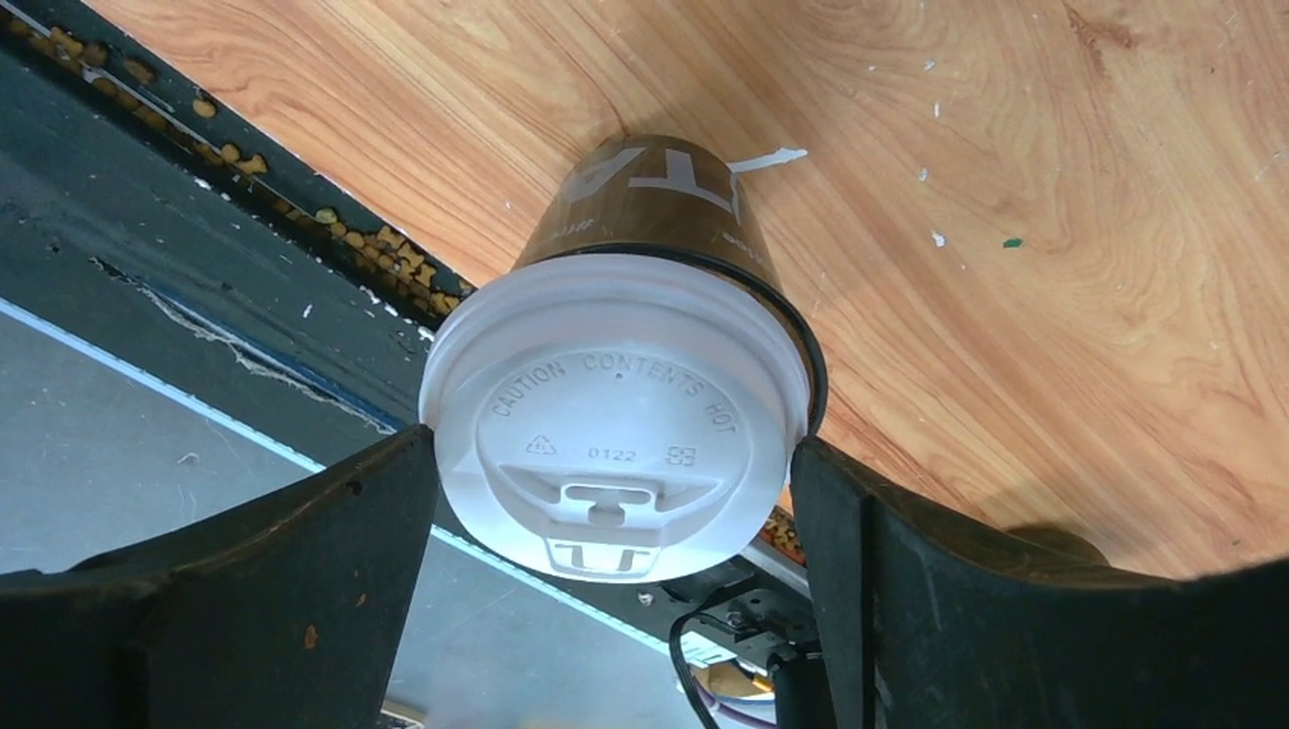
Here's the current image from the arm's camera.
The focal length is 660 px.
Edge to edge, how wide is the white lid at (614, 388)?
8.0 centimeters.
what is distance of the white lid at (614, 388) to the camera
12.2 centimeters.
